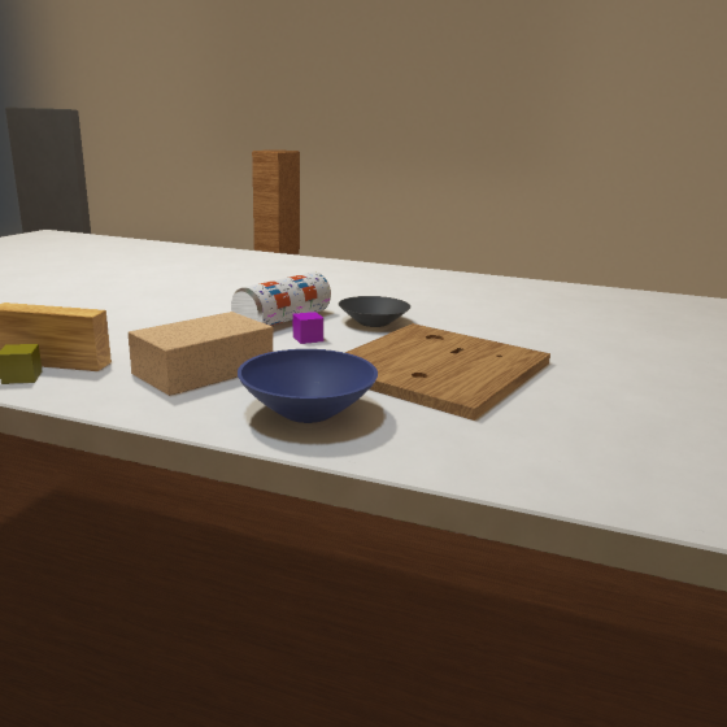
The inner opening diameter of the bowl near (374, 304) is 90 mm.
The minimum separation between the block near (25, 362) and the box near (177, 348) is 84 mm.
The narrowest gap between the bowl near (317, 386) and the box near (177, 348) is 48 mm.
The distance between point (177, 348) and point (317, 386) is 129 mm.
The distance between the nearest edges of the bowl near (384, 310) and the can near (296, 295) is 18 mm.
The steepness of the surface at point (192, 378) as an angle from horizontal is 90°.
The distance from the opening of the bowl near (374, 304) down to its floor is 18 mm.
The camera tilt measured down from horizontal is 20°.
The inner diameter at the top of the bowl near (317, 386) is 112 mm.
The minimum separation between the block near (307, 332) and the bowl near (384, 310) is 46 mm.
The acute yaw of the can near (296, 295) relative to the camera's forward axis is 36°.
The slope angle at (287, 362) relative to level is 52°.
